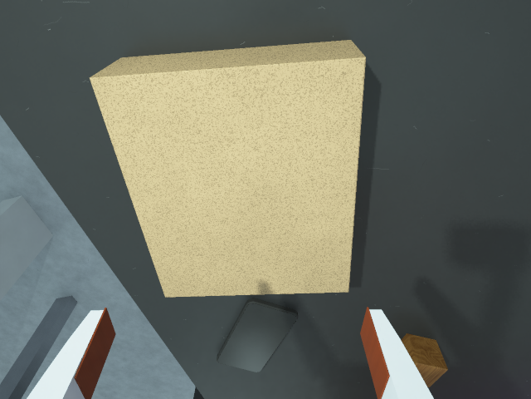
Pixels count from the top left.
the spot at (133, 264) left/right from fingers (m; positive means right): -0.14
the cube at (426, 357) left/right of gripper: right
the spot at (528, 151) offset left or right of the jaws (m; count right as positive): 0.25
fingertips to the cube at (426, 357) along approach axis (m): 0.17
